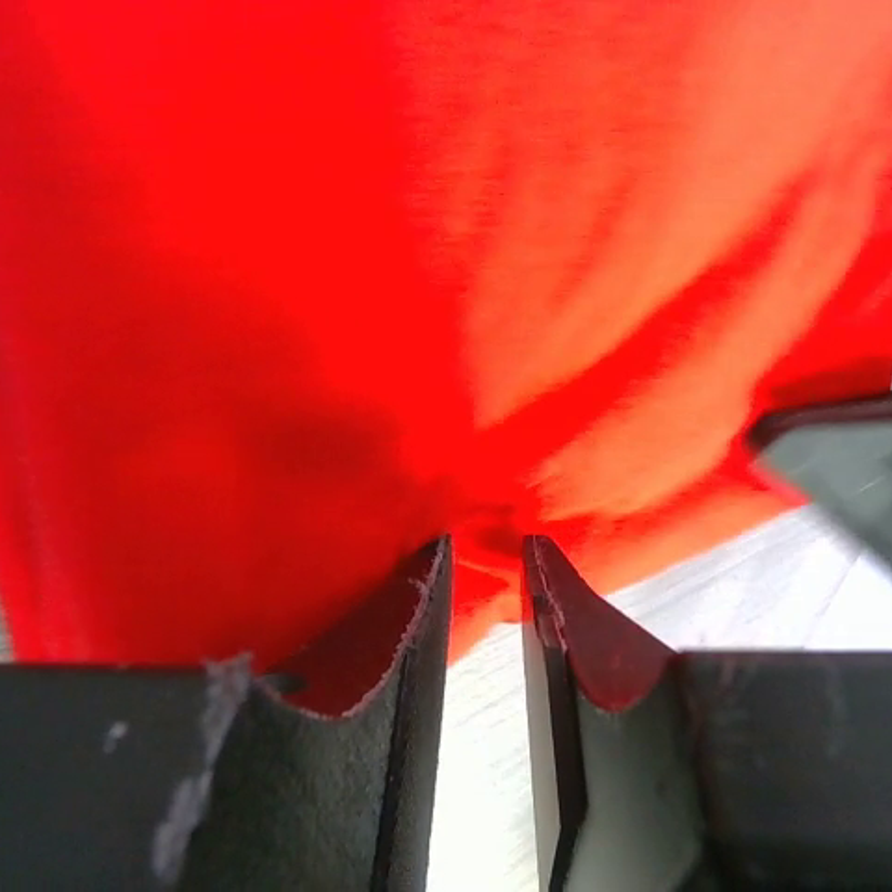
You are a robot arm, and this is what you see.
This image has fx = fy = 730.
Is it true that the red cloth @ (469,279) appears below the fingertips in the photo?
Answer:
no
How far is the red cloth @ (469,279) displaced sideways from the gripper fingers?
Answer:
left 0.3 cm
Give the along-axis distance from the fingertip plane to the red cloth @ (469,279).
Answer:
2.1 cm
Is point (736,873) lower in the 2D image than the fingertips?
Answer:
yes
